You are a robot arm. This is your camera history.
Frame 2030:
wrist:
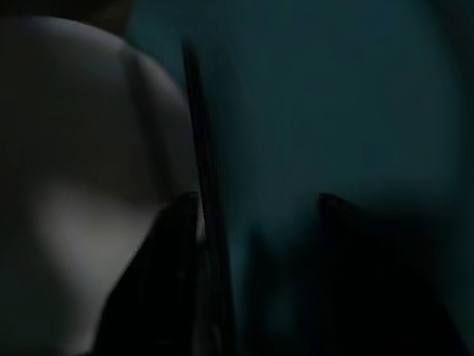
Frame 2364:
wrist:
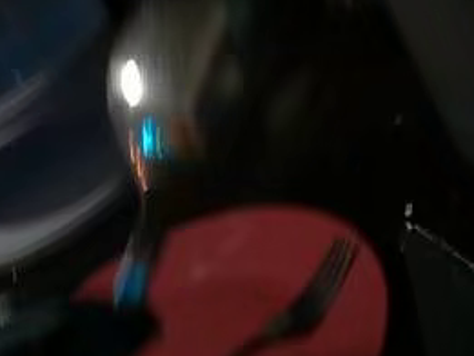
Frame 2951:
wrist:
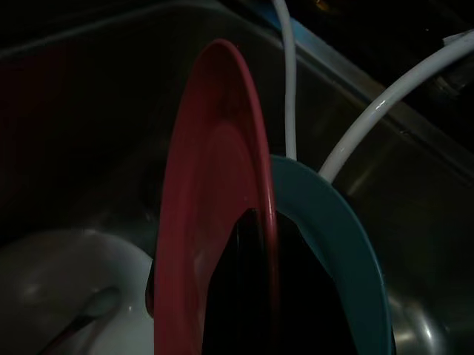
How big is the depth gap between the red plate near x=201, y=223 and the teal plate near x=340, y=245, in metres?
0.040 m

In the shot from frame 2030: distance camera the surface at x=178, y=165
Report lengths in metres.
0.203 m

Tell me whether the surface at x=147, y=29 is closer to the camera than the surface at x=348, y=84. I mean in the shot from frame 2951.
Yes

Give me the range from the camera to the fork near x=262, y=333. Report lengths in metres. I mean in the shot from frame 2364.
0.343 m

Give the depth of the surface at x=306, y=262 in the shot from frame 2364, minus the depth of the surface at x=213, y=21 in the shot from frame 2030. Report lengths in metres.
0.168 m

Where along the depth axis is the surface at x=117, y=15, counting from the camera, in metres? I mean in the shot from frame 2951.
0.194 m

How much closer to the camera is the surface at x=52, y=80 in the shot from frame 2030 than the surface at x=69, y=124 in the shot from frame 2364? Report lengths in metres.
0.328 m

